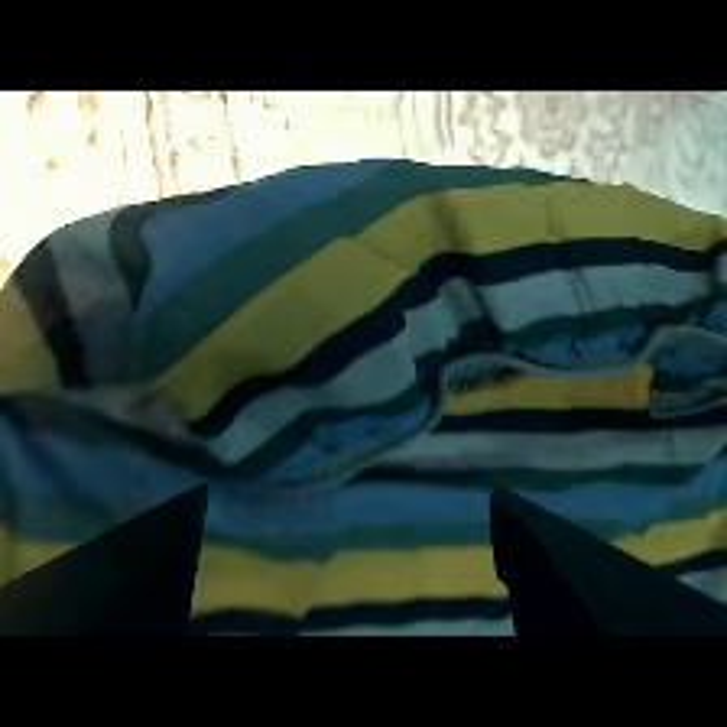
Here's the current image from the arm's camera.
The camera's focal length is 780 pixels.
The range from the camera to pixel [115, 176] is 10.4 inches.
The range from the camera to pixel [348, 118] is 12.2 inches.
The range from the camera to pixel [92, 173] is 10.3 inches.
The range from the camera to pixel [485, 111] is 13.7 inches.
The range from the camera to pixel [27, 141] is 9.7 inches.
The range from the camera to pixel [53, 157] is 9.9 inches.
